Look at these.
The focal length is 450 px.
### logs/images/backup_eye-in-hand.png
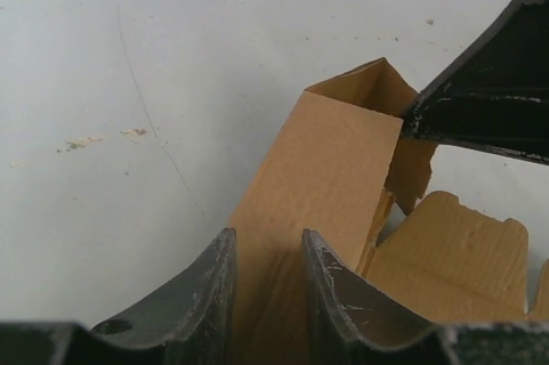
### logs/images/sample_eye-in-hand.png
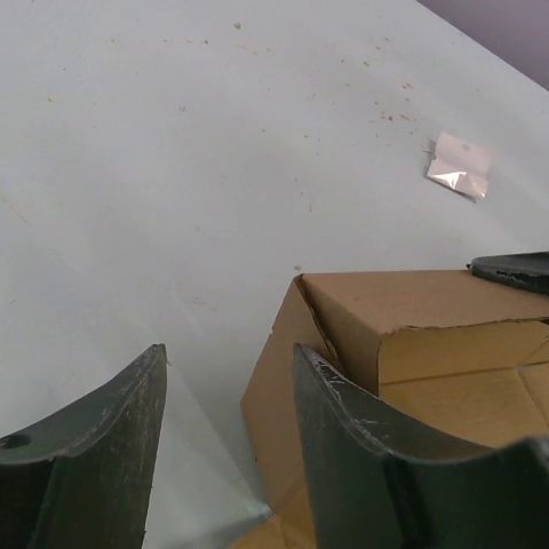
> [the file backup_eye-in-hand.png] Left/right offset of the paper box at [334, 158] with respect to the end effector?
right by 2.7 centimetres
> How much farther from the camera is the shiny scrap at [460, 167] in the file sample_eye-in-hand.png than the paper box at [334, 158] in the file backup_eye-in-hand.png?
20.2 centimetres
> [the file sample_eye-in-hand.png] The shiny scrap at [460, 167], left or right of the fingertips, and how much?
right by 20.6 centimetres
